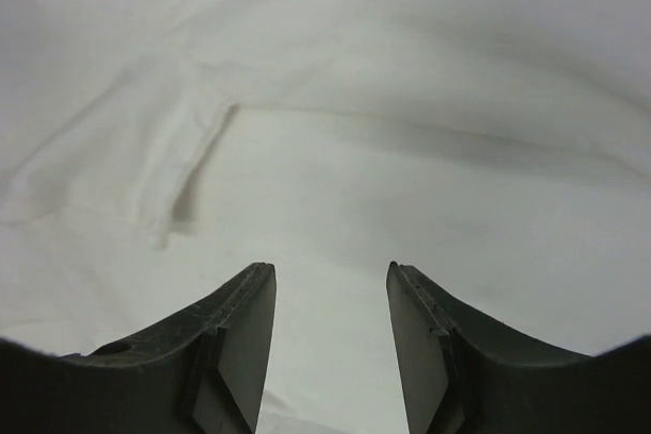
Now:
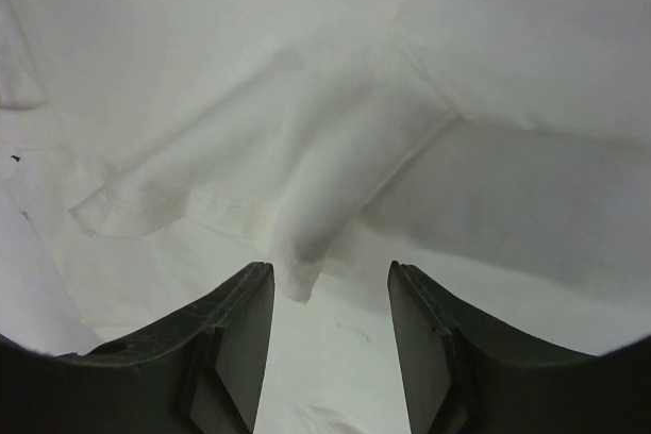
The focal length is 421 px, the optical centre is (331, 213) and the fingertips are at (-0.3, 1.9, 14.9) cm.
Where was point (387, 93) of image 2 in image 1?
[191, 96]
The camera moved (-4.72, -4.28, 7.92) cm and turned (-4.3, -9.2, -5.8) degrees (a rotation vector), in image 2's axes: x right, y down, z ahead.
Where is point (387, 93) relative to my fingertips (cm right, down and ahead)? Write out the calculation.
Same point in image 1: (191, 96)
Lens distortion: small
Corrected for the turn = (191, 96) rotated by (4.3, 9.2, 5.8) degrees = (274, 56)
Disparity in x = 274 - 387 = -113 px
Pixels from centre = 274 - 331 = -57 px
Depth = (focal length * move right - pixels from centre * move ahead) / disparity = (421 * (-4.72) - (-57) * 7.92) / (-113) = (-1987.12 - (-451.44)) / (-113) = -1535.68 / (-113) = 13.6 cm
Right of the camera = (x - centre x) * depth / focal length = (387 - 331) * 13.6 / 421 = 1.8 cm
Down from the camera = (y - centre y) * depth / focal length = (93 - 213) * 13.6 / 421 = -3.9 cm
Offset = (right, down, depth) - fingertips = (1.8, -3.9, 13.6) - (-0.3, 1.9, 14.9) = (2.1, -5.8, -1.3) cm
Is that point where the fingertips would close? no
